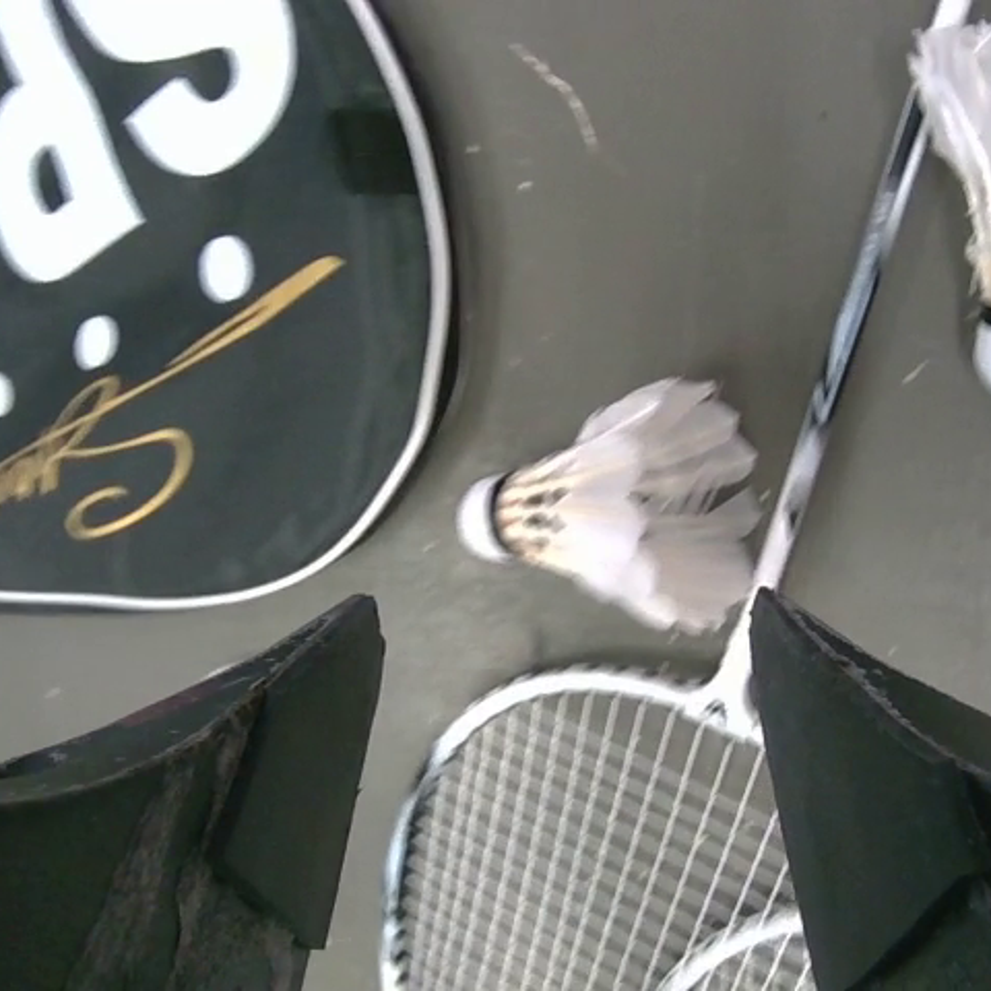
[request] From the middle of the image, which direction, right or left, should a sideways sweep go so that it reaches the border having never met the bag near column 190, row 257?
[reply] right
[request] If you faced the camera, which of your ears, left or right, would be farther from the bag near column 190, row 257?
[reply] left
